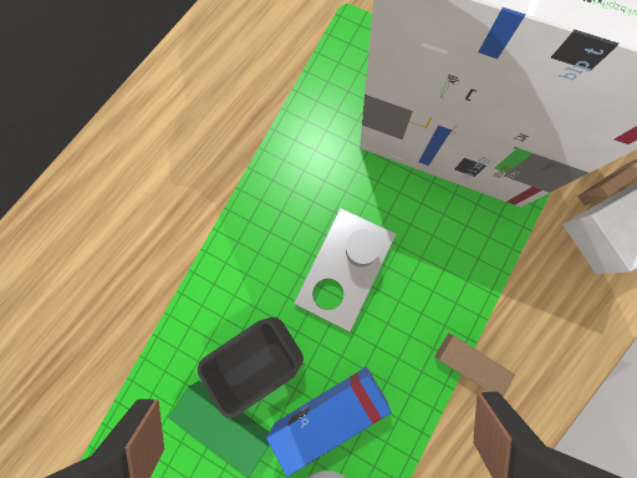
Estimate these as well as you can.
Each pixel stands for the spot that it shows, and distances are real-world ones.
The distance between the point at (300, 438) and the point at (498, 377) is 0.17 m.
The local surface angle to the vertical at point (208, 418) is 90°.
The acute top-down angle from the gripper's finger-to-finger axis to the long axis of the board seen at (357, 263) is 63°.
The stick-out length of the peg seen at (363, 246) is 0.04 m.
